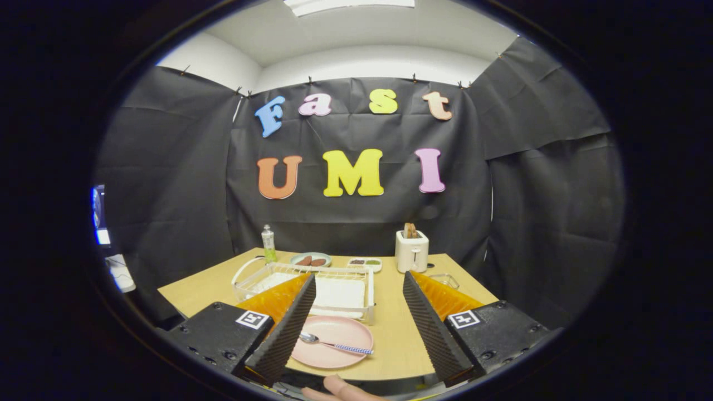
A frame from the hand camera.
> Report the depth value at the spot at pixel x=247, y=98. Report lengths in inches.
Roughly 39.0 inches.
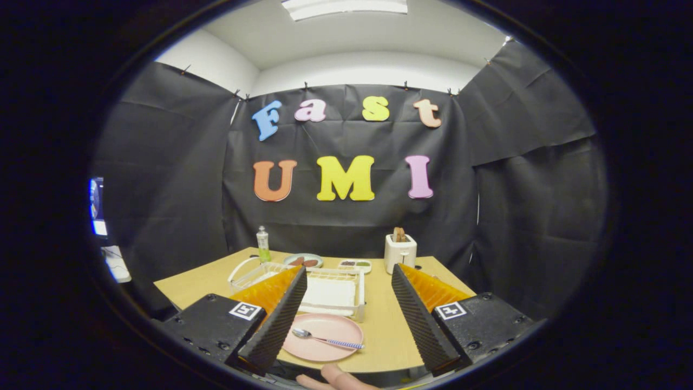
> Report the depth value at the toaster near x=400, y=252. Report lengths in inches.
Roughly 26.8 inches.
